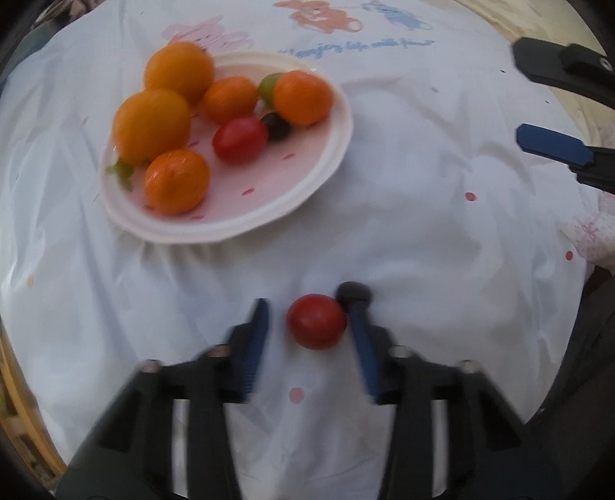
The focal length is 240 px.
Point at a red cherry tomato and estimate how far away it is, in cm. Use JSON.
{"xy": [314, 318], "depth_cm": 11.7}
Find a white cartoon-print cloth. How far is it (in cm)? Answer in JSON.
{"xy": [434, 210], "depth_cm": 15.6}
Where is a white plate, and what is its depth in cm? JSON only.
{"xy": [246, 197], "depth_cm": 14.8}
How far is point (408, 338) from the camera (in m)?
0.129
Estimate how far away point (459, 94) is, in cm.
19.9
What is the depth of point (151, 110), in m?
0.106
